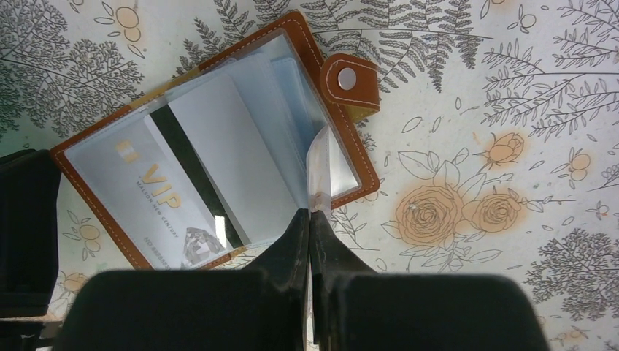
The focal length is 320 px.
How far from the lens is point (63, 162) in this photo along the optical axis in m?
0.17

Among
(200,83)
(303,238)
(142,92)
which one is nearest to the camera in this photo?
(303,238)

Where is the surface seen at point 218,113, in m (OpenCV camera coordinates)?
(-0.045, -0.031, 0.152)

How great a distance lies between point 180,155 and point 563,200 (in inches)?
8.62

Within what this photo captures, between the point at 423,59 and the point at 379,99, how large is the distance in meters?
0.03

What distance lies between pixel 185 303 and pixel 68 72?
0.627 ft

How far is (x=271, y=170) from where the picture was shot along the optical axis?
164 mm

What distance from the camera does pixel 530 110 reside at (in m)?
0.17

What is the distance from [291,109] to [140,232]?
0.11m

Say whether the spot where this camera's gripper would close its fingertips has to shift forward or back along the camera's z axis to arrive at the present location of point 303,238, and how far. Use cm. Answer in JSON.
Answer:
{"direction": "back", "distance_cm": 4.4}

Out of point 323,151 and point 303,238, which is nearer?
point 303,238

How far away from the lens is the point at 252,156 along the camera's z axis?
0.16 m

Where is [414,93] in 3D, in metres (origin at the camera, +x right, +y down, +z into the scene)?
(0.054, -0.045, 0.166)

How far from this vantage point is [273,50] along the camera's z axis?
0.15 meters

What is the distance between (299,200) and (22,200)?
13.6 centimetres

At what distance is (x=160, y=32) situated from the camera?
0.16 metres

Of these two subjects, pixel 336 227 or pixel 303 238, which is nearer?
pixel 303 238

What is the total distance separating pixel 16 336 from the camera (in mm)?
131

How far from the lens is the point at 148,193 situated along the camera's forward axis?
0.553 ft

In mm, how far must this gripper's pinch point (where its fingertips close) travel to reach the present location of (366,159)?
50

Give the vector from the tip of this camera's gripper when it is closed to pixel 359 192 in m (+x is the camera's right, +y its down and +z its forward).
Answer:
(0.028, -0.010, 0.034)

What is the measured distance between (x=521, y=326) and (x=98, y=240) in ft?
0.77

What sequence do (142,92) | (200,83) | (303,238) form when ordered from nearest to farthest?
(303,238) < (200,83) < (142,92)

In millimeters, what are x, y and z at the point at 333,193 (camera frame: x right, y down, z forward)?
(12, 8, 182)

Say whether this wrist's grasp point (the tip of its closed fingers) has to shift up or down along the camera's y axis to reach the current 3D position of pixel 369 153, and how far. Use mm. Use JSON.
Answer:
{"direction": "up", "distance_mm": 32}

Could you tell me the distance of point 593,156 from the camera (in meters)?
0.18

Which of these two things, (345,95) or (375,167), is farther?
(375,167)
